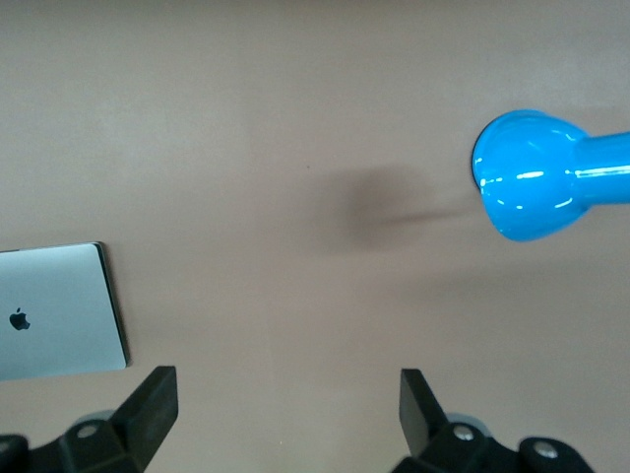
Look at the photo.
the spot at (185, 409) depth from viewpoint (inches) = 25.1
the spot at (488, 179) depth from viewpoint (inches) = 13.5
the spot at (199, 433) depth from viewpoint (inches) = 25.4
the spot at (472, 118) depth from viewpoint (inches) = 21.8
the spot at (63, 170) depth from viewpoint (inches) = 22.2
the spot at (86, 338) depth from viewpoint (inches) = 23.8
